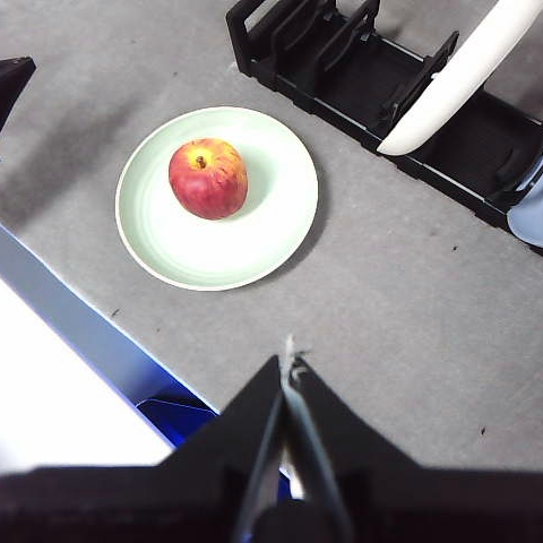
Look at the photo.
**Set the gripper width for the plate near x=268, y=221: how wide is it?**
196 mm

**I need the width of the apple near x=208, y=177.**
72 mm

